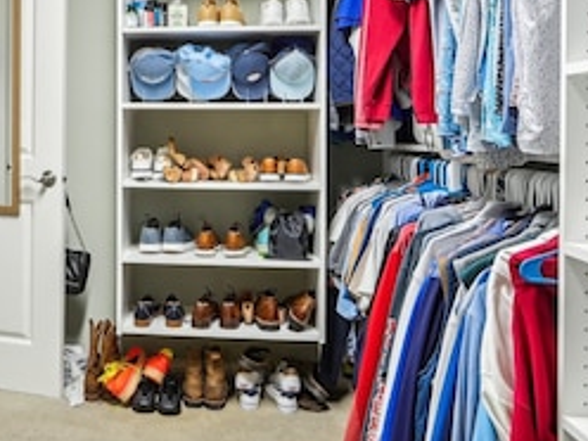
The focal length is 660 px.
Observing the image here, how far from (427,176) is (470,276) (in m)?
0.88

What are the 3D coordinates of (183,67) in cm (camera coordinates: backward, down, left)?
(-268, -64, 46)

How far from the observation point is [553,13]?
1.29m

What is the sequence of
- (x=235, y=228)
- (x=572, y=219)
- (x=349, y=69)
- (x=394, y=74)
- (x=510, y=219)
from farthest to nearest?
(x=235, y=228) → (x=349, y=69) → (x=394, y=74) → (x=510, y=219) → (x=572, y=219)

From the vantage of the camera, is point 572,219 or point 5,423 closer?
point 572,219

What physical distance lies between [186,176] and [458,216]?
4.17 ft

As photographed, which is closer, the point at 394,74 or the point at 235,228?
the point at 394,74

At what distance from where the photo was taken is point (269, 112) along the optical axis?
9.98 feet

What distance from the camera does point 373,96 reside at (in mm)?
2082

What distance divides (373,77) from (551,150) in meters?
0.80

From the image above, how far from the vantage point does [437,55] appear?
1.72 meters

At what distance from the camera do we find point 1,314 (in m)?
2.65

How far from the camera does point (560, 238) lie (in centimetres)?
122

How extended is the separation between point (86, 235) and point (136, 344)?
56 centimetres

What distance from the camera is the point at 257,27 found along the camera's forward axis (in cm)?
266

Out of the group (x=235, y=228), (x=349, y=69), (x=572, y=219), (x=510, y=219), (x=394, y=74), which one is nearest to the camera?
(x=572, y=219)

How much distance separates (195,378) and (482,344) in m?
1.66

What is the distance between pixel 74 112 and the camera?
9.58ft

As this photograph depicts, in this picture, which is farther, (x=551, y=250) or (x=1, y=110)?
(x=1, y=110)

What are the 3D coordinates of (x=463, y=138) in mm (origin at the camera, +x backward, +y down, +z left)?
(-1714, -206, -381)

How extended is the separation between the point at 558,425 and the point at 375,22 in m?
1.20

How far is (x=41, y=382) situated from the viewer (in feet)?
8.72

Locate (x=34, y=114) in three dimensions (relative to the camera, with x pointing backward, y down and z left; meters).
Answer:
(-2.58, -0.44, 1.09)
